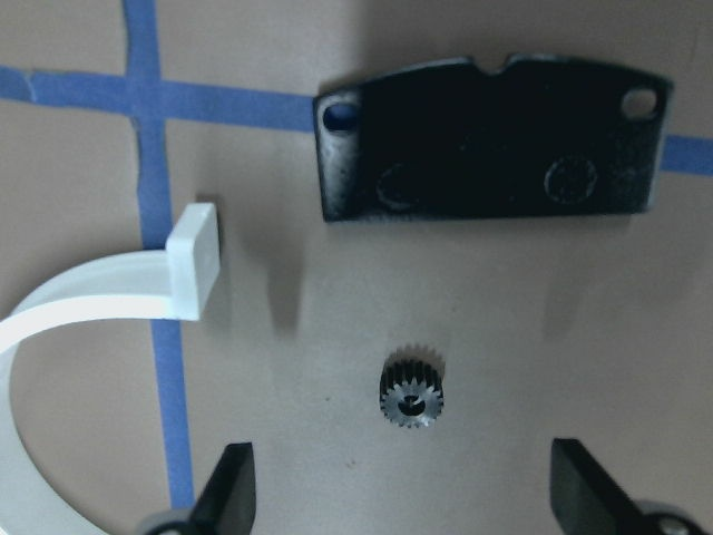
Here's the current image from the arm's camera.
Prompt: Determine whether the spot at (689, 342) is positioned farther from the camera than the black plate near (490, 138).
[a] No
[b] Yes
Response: [b] Yes

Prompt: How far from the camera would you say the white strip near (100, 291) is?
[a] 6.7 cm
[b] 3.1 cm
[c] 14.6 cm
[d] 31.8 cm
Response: [c] 14.6 cm

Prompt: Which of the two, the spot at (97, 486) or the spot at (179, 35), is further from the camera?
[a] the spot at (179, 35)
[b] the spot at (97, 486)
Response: [b] the spot at (97, 486)

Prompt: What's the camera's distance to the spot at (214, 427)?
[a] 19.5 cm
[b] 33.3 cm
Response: [a] 19.5 cm

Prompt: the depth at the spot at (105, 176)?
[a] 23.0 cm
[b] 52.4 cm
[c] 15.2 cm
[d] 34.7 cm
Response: [c] 15.2 cm

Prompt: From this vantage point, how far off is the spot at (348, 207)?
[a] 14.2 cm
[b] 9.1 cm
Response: [a] 14.2 cm

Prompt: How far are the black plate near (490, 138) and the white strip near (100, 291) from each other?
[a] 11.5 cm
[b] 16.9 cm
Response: [a] 11.5 cm

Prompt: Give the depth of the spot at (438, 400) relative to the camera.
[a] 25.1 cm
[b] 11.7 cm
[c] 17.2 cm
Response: [c] 17.2 cm

